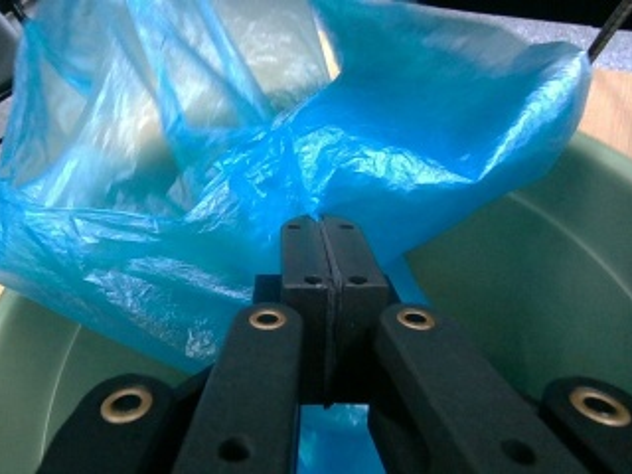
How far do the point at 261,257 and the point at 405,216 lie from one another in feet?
0.130

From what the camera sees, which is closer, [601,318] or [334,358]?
[334,358]

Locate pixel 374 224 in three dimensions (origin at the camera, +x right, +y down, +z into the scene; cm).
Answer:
(1.6, -0.4, 11.9)

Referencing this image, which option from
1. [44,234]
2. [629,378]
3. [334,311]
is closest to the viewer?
[334,311]

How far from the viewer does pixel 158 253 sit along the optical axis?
4.41 inches

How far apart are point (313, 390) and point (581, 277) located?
0.116 m

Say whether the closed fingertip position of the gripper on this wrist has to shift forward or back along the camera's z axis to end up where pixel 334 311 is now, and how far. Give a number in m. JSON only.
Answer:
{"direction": "back", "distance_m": 0.033}

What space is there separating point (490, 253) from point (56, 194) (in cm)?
15.9

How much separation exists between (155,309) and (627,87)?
472 mm

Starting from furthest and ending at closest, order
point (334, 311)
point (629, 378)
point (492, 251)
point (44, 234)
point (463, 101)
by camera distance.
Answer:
point (492, 251) → point (629, 378) → point (463, 101) → point (44, 234) → point (334, 311)

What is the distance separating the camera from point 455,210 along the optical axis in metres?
0.115

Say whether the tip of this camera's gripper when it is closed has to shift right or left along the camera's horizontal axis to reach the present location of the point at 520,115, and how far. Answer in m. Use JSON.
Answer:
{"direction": "right", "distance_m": 0.049}

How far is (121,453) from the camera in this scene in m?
0.048

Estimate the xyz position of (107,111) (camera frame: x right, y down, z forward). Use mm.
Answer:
(-69, -42, 136)

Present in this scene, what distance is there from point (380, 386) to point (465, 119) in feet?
0.264

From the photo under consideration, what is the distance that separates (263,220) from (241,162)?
0.068ft

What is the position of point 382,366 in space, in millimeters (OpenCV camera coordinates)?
(11, 21, 72)

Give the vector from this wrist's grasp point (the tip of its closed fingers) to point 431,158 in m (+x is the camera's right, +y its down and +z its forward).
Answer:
(0.031, -0.028, 0.001)

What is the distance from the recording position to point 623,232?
0.137 m

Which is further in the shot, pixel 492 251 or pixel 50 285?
pixel 492 251

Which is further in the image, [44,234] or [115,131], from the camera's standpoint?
[115,131]

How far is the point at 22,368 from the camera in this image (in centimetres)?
12.9

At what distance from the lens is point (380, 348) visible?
0.238 feet

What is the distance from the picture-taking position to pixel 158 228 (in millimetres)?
112

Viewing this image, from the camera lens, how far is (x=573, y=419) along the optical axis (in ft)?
0.189

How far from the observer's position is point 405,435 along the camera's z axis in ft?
0.222

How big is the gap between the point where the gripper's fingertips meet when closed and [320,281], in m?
0.033
